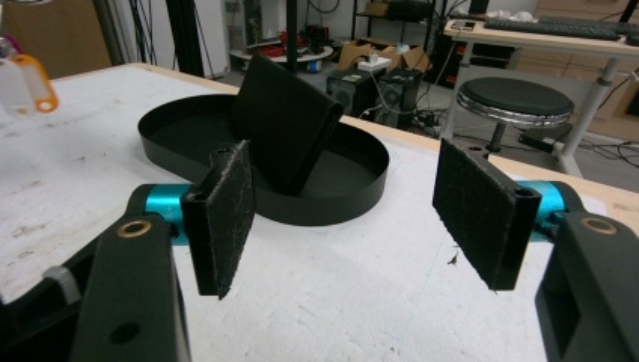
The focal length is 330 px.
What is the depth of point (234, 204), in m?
0.09
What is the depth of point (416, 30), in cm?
288.2
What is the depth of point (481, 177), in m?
0.09
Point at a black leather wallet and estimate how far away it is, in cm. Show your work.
Pixel: (285, 115)
Opposite edges: (256, 163), (301, 79)
Size in pixels = sqrt((301 - 256)^2 + (163 - 79)^2) = 95 px
Physical size ≈ 9.9 cm
Distance from the camera = focal length * physical size / size in pixels = 330 * 9.9 / 95 = 34.4 cm
